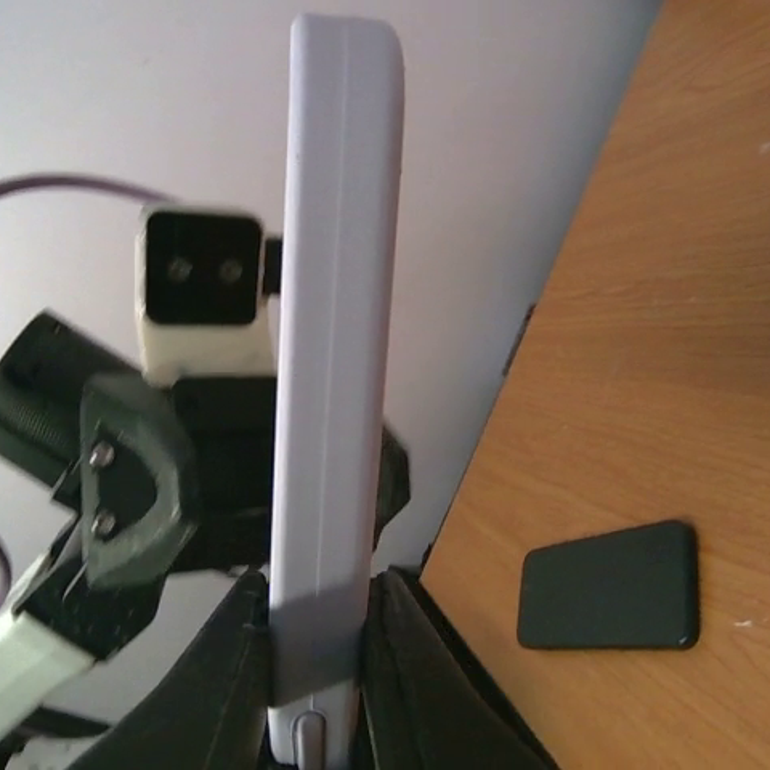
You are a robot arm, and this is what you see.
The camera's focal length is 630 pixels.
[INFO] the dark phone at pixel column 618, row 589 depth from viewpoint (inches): 14.8
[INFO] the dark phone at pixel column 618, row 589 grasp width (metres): 0.069
